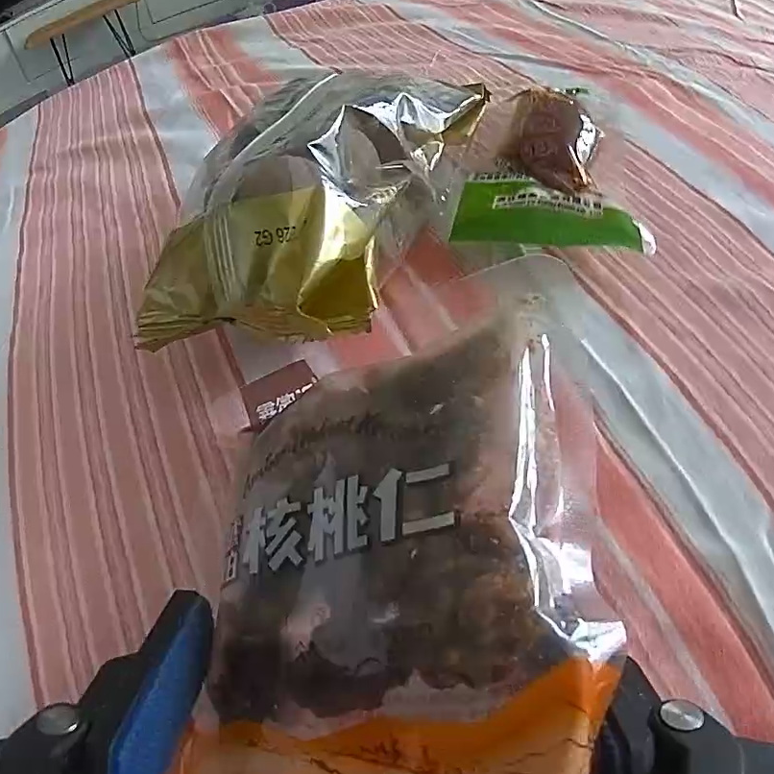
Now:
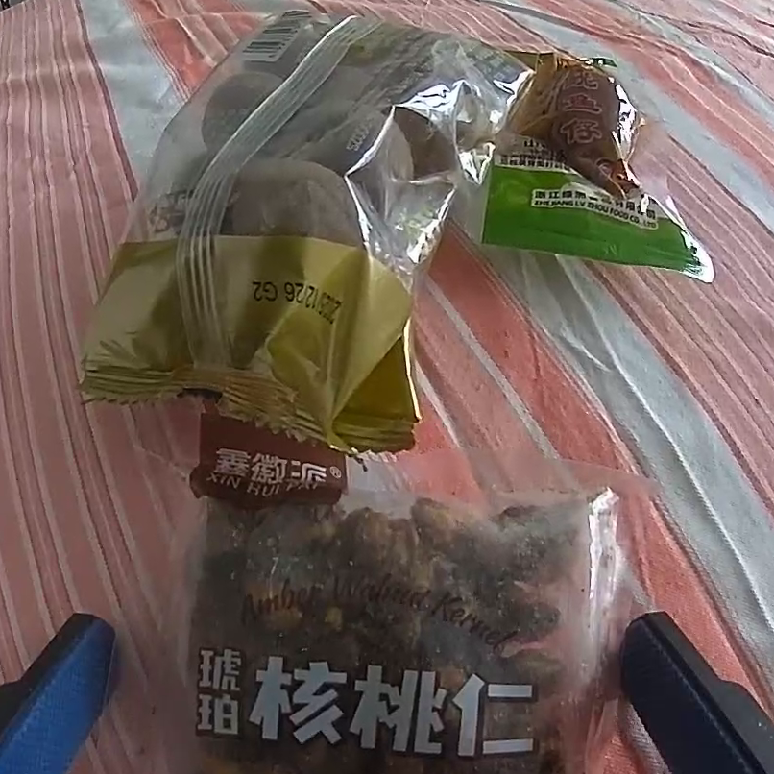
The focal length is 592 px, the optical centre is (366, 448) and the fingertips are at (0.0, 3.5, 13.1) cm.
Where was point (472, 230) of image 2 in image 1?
[443, 231]
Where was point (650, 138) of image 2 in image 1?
[610, 148]
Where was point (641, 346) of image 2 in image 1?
[595, 312]
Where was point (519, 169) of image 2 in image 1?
[486, 183]
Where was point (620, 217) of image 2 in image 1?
[567, 210]
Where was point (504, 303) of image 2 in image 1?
[475, 289]
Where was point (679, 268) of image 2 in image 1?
[625, 246]
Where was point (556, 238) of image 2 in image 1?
[514, 231]
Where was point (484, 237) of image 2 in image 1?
[452, 235]
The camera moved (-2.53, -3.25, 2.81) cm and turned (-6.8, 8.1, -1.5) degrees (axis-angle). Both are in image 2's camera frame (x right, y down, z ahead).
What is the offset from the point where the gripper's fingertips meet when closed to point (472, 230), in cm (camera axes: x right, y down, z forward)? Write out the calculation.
Match in image 1: (443, 231)
Lens distortion: small
With the camera's turn undone = (443, 231) rotated by (6.8, -8.1, 1.5) degrees = (367, 151)
Parallax in x = 367 − 472 = -105 px
Pixels from centre = 367 − 366 = 1 px
Depth = (focal length × move right − pixels from centre × move ahead) / parallax = (592 × (-2.53) − 1 × 2.81) / (-105) = (-1497.76 − 2.81) / (-105) = -1500.57 / (-105) = 14.3 cm
Right of the camera ≈ 2.7 cm
Down from the camera ≈ -5.6 cm
From the fingertips = (right, down, depth) − fingertips = (2.7, -5.6, 14.3) − (0.0, 3.5, 13.1) = (2.7, -9.1, 1.2) cm
Between the fingers? no
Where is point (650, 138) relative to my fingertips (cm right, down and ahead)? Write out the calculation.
Match in image 1: (610, 148)
Lens distortion: too large to triangulate
Depth by eye ≈ 16.6 cm
Right of the camera ≈ 9.8 cm
Down from the camera ≈ -10.7 cm
From the fingertips = (right, down, depth) − fingertips = (9.8, -10.7, 16.6) − (0.0, 3.5, 13.1) = (9.8, -14.2, 3.5) cm
Between the fingers? no
